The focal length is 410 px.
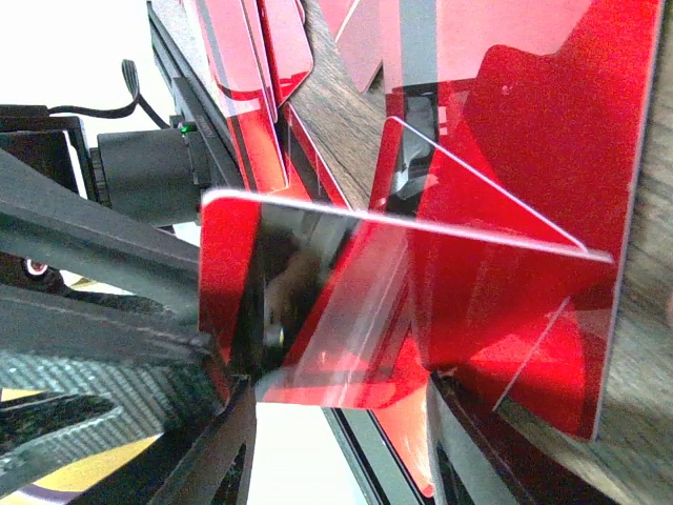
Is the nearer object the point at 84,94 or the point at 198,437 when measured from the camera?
the point at 198,437

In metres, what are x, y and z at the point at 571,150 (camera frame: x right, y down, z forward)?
(0.034, -0.015, 0.059)

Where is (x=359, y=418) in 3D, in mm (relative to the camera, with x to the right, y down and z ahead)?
(9, 58, 144)

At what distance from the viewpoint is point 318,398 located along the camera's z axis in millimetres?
94

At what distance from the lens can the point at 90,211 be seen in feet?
0.219

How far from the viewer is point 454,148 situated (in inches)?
3.10

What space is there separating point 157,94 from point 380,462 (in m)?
0.510

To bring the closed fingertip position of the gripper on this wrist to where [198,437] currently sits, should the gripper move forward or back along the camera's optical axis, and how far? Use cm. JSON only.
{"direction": "back", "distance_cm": 3.0}

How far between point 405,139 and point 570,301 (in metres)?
0.048

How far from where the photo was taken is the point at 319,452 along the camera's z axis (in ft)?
0.622

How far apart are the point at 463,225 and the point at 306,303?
0.116ft

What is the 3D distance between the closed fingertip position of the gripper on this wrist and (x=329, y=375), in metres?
0.011

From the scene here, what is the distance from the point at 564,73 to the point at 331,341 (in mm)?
58

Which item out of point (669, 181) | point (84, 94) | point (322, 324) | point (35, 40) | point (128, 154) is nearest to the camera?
point (669, 181)

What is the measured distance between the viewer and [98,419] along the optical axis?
0.204 ft

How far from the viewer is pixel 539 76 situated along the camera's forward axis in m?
0.060

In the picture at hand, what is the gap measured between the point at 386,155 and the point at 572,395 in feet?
0.206

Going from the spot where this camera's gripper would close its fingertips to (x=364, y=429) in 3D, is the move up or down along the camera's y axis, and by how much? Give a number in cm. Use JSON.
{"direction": "down", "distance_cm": 2.7}

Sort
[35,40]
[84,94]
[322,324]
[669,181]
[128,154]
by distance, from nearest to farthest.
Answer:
[669,181] < [322,324] < [128,154] < [35,40] < [84,94]

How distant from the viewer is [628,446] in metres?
0.061

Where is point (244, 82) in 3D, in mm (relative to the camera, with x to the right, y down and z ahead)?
(-39, -73, 177)

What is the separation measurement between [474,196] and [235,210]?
4.6 centimetres

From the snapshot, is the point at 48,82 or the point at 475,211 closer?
the point at 475,211

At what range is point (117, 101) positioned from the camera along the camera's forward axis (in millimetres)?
499

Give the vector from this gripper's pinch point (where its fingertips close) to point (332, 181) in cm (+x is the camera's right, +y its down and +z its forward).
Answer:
(-0.2, -5.7, 3.4)

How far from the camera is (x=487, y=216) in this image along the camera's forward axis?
0.075m

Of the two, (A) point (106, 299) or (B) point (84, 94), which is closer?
(A) point (106, 299)
